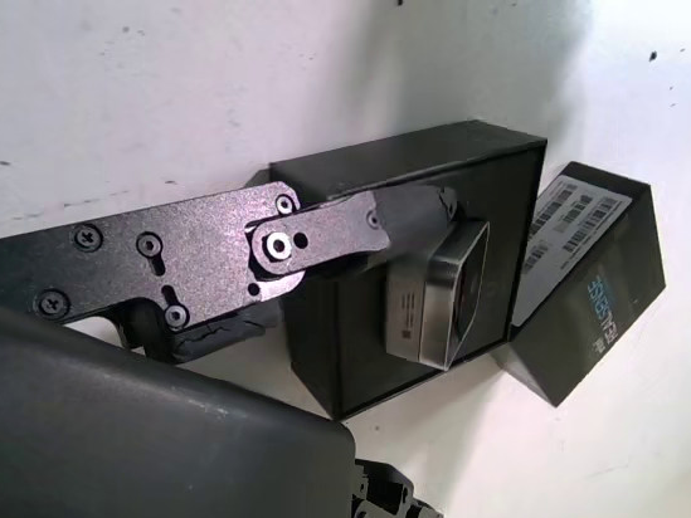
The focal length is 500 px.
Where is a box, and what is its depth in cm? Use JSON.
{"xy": [592, 270], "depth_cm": 22.7}
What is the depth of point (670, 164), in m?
0.293
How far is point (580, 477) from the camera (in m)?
0.479
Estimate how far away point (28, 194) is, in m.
0.130
